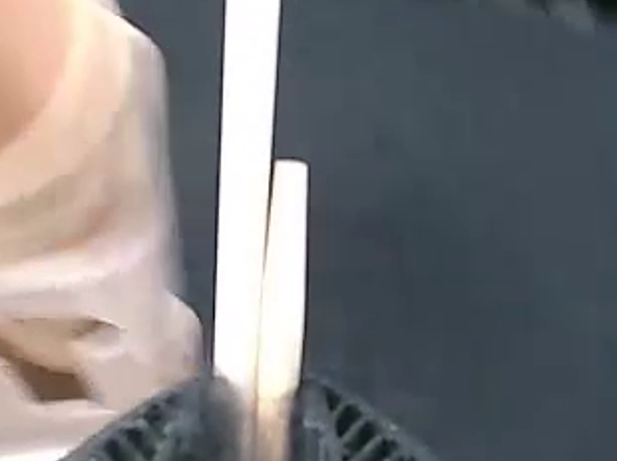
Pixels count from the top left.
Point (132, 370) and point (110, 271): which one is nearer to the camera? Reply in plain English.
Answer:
Point (110, 271) is closest.
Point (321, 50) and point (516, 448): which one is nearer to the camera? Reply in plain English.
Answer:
Point (516, 448) is closest.
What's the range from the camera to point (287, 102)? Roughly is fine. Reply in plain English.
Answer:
Looks like 0.41 metres.
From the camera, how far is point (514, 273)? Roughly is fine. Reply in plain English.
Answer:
About 0.37 metres.
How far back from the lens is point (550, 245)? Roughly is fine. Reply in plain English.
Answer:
0.38 metres from the camera.
